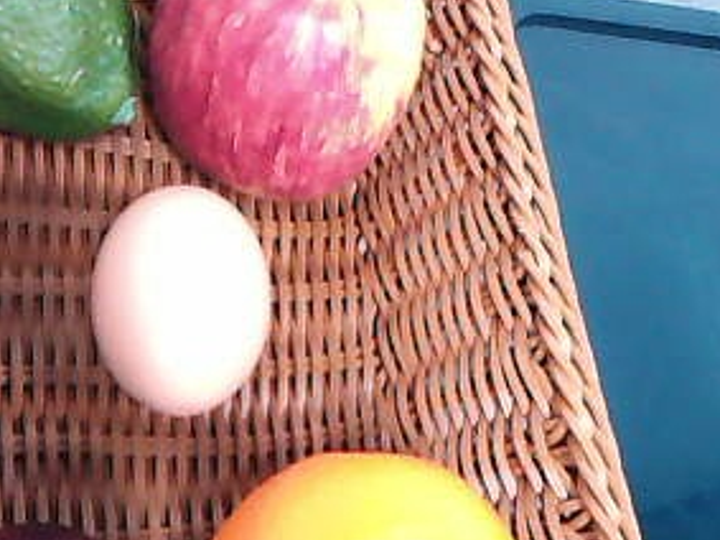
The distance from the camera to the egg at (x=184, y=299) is 27.2 centimetres.
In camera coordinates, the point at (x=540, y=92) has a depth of 40.8 centimetres.
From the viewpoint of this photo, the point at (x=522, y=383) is 29.3 centimetres away.
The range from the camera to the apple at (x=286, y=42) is 28.4 centimetres.
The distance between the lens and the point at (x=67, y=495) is 28.2 centimetres.
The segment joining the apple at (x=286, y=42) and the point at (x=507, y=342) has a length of 9.3 centimetres.
